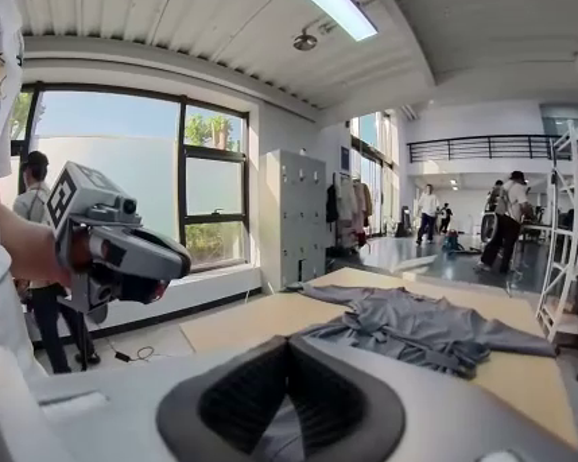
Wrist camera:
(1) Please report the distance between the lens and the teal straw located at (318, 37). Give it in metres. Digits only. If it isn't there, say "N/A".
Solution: N/A
(2) i need the depth for the point at (251, 217)
Give it in metres. Digits only.
Solution: 2.82
